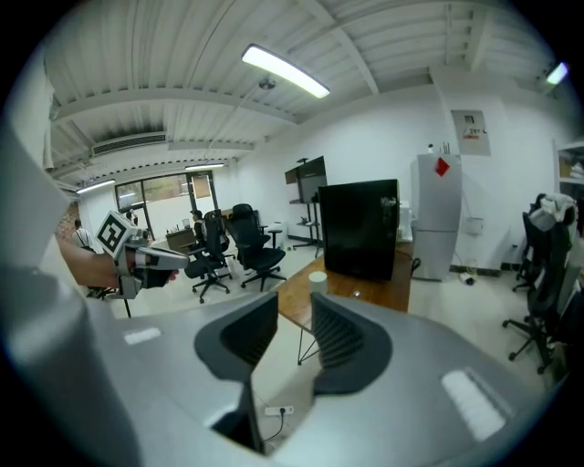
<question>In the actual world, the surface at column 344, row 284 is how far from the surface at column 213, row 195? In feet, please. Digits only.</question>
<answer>18.2</answer>
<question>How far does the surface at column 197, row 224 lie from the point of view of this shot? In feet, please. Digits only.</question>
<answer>7.5</answer>
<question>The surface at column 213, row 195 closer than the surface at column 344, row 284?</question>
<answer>No.</answer>
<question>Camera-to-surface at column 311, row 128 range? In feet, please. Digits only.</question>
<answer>7.9</answer>
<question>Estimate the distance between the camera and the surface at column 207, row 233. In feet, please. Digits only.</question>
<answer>5.9</answer>
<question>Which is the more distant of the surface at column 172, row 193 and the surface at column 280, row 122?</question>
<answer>surface at column 172, row 193</answer>
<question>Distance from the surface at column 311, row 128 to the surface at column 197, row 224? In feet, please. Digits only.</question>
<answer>9.6</answer>
